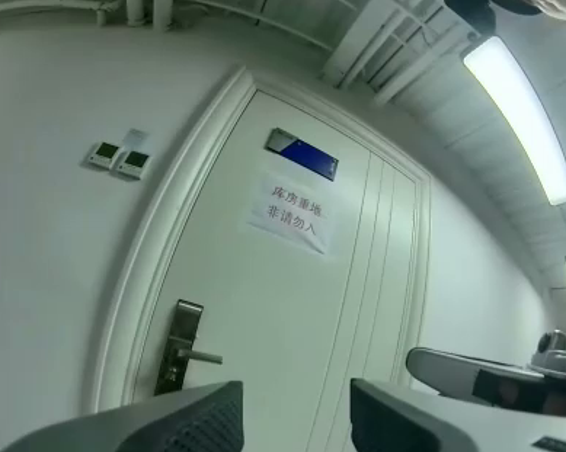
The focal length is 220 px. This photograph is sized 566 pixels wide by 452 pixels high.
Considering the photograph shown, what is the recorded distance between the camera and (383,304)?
0.762 m

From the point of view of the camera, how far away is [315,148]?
2.914 ft

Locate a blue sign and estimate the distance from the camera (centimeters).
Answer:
[303, 156], 85.6 centimeters

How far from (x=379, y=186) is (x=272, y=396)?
0.935 m

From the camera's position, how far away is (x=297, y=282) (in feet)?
2.230

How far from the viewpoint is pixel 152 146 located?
0.667 m

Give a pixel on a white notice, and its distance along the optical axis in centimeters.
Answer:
(293, 217), 75.3 centimeters

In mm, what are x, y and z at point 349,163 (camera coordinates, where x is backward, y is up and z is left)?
(-935, 276, -283)

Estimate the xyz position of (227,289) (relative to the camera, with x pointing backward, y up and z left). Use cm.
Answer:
(-60.3, -18.0, 16.1)

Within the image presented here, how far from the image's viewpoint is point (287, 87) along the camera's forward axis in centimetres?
92.4

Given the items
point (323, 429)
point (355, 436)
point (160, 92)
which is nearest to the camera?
point (355, 436)

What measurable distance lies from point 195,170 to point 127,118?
33.8 cm

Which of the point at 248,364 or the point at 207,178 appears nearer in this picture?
the point at 248,364

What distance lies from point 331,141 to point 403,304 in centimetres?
75.9

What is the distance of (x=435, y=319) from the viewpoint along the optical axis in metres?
0.823

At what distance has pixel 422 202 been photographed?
1033 mm

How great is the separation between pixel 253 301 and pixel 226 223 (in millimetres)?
253

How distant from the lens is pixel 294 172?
81.8 cm

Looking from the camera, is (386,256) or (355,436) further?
(386,256)
